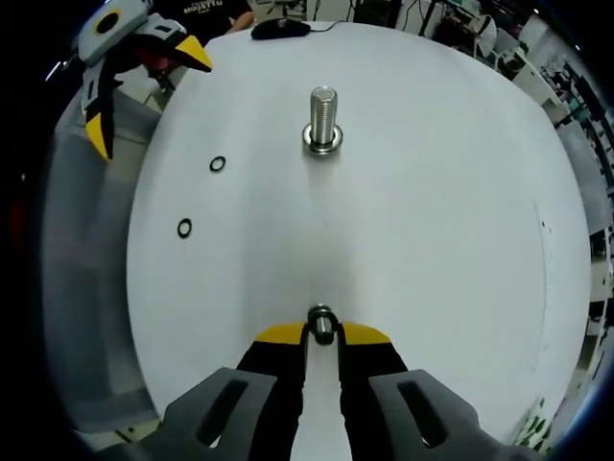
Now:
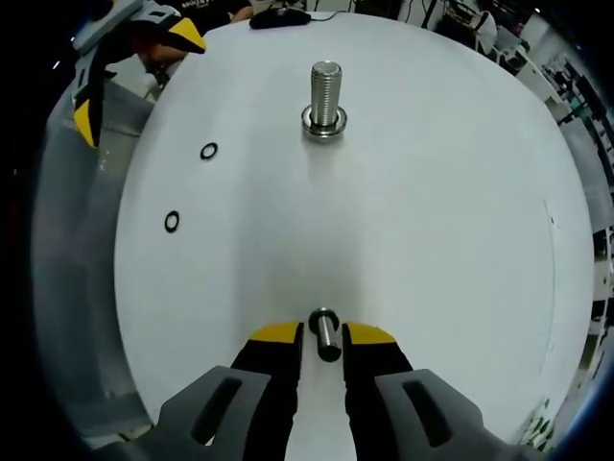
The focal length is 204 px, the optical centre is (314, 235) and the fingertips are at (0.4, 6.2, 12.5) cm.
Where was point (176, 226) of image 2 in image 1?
[188, 232]
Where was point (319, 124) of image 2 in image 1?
[318, 142]
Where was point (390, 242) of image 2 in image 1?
[383, 249]
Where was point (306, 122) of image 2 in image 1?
[306, 139]
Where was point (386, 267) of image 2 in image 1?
[378, 272]
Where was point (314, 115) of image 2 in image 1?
[313, 134]
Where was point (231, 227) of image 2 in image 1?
[239, 235]
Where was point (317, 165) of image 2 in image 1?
[316, 179]
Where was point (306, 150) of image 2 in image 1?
[306, 164]
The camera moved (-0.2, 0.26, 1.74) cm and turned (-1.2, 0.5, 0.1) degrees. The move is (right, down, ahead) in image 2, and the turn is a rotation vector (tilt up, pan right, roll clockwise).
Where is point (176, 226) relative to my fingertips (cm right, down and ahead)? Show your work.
Match in image 1: (188, 232)
Lens distortion: too large to triangulate
Estimated depth ≈ 14.1 cm
Right of the camera ≈ -11.4 cm
Down from the camera ≈ -0.7 cm
Offset = (right, down, depth) − fingertips = (-11.4, -0.7, 14.1) − (0.4, 6.2, 12.5) = (-11.8, -6.9, 1.6) cm
If I closed now, would that point be between the fingertips? no
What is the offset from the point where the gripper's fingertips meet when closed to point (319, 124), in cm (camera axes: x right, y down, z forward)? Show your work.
Match in image 1: (318, 142)
Lens distortion: too large to triangulate
Estimated depth ≈ 13.7 cm
Right of the camera ≈ 0.4 cm
Down from the camera ≈ -8.3 cm
Offset = (right, down, depth) − fingertips = (0.4, -8.3, 13.7) − (0.4, 6.2, 12.5) = (0.0, -14.5, 1.2) cm
If I closed now, would that point be between the fingertips? no
